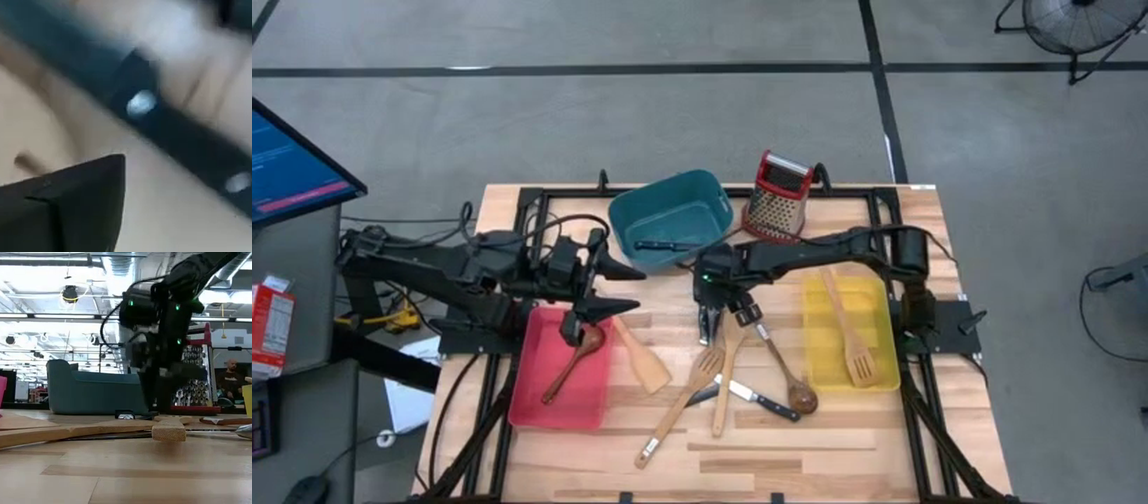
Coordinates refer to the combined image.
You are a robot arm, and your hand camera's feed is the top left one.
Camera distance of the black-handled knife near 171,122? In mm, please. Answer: 112 millimeters
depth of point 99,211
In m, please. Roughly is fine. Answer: 0.08 meters
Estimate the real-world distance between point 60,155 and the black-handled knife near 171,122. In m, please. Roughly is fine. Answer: 0.03 meters
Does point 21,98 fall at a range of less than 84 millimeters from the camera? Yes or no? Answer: no
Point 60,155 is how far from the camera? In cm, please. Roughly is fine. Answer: 12 centimeters
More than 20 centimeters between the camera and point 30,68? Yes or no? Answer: no
